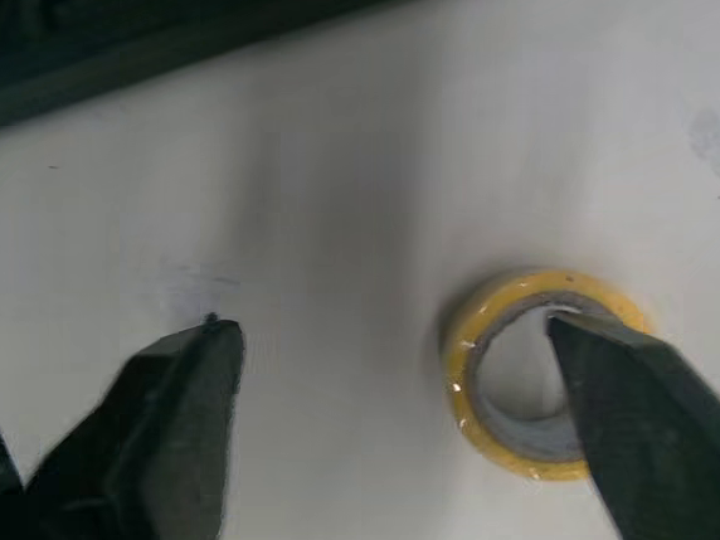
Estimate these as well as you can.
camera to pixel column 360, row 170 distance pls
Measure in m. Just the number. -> 0.130
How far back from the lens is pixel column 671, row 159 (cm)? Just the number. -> 12.3
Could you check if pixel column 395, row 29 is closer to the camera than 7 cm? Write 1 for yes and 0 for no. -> 0
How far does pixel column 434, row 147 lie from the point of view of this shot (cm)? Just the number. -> 12.8
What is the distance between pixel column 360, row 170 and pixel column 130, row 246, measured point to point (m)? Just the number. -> 0.066
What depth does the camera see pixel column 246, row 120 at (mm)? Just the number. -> 132
